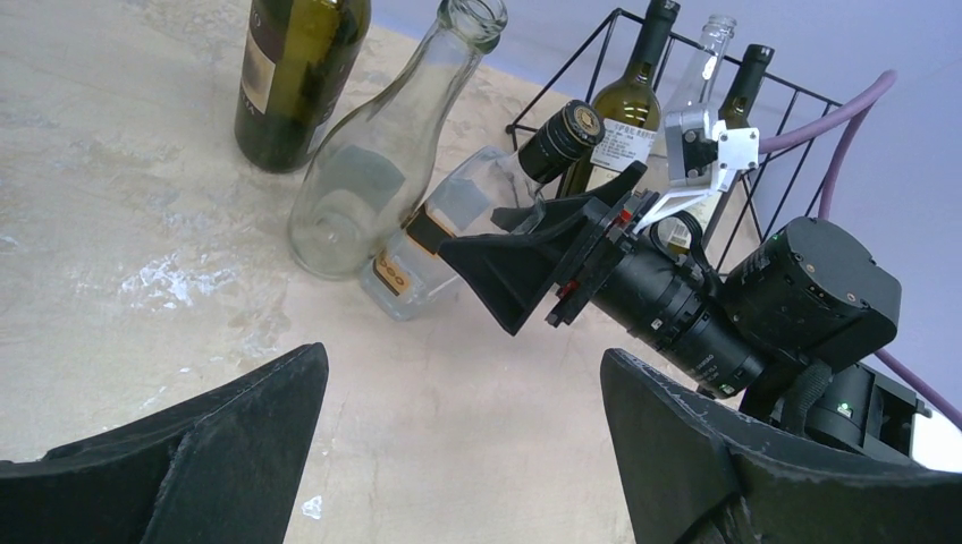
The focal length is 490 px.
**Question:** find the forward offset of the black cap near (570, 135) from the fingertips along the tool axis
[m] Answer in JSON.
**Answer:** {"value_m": 0.151}

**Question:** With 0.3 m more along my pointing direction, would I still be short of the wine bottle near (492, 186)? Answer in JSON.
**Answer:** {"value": false}

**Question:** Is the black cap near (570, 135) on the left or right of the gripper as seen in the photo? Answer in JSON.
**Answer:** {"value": "right"}

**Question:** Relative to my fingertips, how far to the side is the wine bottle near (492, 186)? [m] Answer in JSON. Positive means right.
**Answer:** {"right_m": 0.011}

